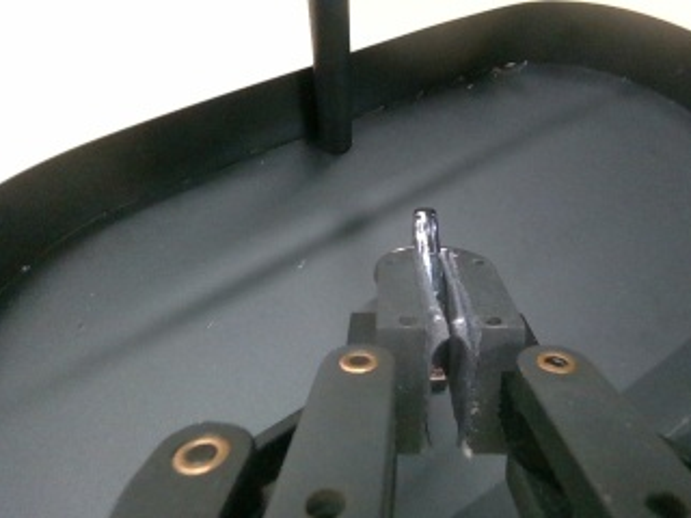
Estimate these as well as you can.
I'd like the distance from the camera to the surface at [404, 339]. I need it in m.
0.077 metres
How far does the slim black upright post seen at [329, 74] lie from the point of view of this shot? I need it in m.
0.148 metres
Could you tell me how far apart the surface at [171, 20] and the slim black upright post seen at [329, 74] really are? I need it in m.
0.109 metres
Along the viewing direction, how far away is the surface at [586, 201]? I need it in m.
0.166 metres
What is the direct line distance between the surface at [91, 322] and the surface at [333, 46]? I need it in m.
0.108 metres
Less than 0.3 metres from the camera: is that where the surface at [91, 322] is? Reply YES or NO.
YES
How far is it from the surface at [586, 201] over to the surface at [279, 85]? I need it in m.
0.117 metres
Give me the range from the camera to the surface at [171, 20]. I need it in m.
0.215 metres
